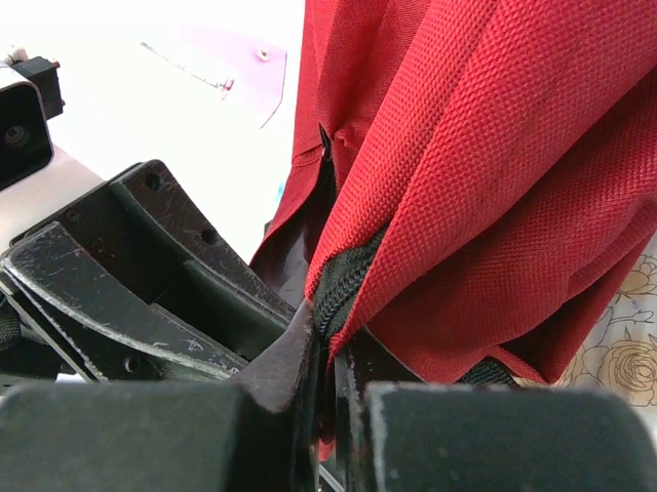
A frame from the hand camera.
**Pixel (x=575, y=22) — depth (centimeters)? Answer in JSON.**
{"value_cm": 8.4}

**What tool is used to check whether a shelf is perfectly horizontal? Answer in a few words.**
A spirit level

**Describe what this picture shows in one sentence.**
A black gripper is pinching a piece of red woven fabric with black zipper trim over a white surface, with a floral pattern visible off to the right.

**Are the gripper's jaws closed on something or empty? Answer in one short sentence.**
The jaws are closed on the fabric.

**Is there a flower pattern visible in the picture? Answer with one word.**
Yes

